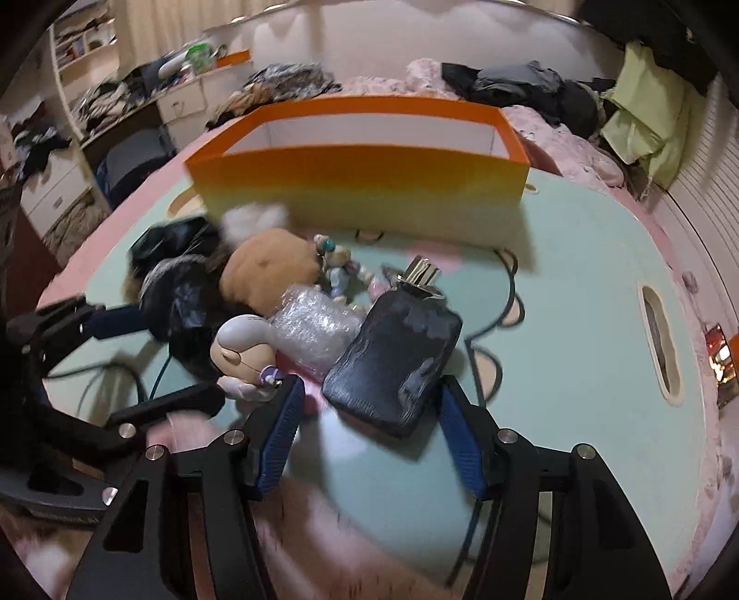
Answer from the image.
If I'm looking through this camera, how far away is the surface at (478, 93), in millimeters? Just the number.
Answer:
681
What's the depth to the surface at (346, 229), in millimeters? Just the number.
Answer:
190
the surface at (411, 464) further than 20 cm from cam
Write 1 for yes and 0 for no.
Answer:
0
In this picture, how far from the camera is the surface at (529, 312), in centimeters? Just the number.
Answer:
15
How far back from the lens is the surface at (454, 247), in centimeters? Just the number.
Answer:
18
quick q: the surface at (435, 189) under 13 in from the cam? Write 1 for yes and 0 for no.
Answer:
1
